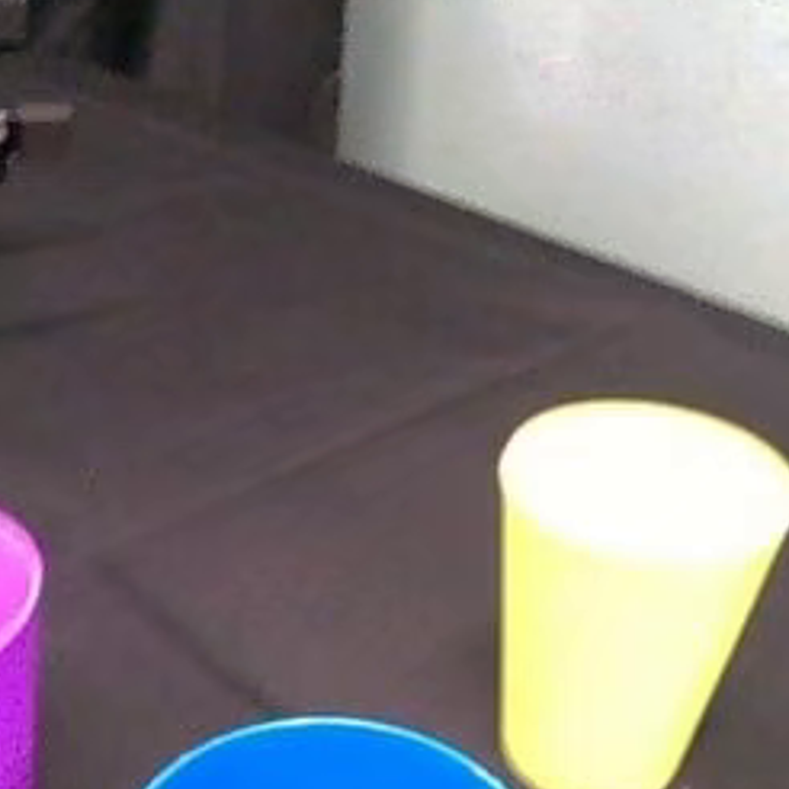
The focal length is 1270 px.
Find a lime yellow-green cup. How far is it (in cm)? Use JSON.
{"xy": [649, 511], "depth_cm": 27.1}
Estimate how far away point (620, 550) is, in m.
0.257
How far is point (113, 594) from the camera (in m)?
0.379
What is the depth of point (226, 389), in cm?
49.0
